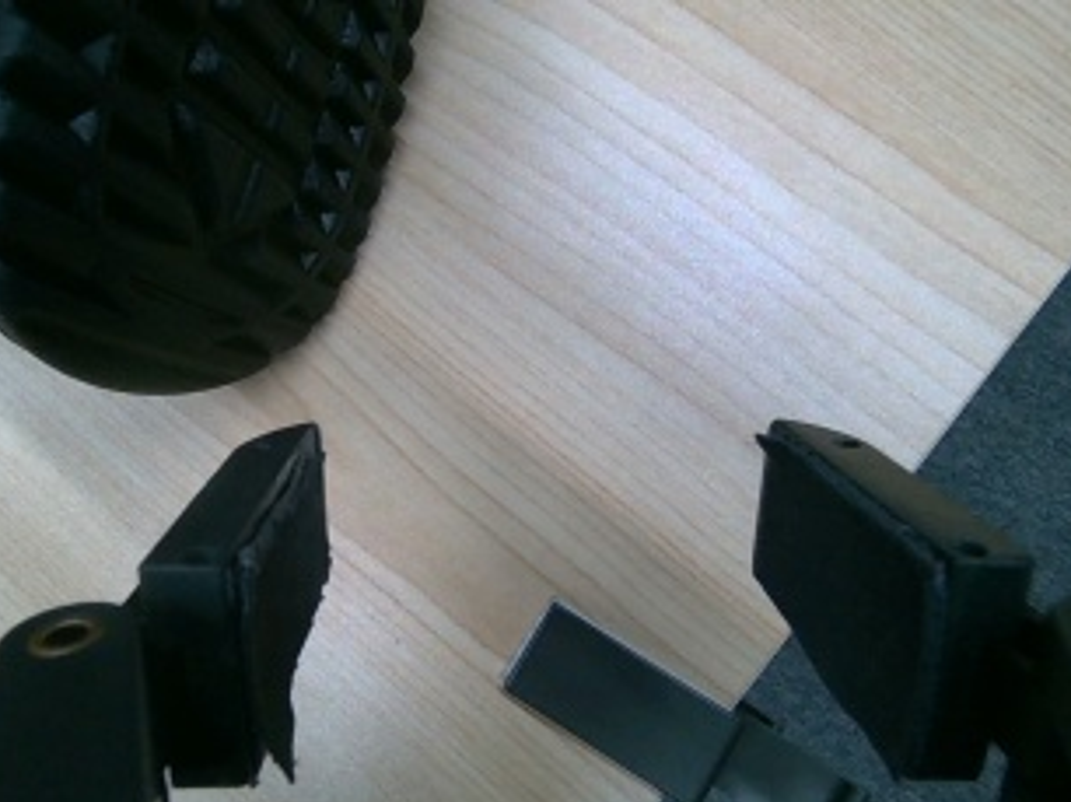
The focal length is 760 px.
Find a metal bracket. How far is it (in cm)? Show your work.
Position in the image: (673, 737)
Endpoints: (658, 787), (709, 699)
Size in pixels = √((709 - 658)² + (787 - 699)²) = 102 px
Physical size ≈ 2.0 cm
Depth = focal length · physical size / size in pixels = 760 · 2.0 / 102 = 14.9 cm
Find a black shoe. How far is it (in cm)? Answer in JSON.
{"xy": [117, 155], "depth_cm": 10.4}
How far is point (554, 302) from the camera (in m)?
0.168
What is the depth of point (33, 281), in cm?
10.2
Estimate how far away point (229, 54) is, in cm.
11.7
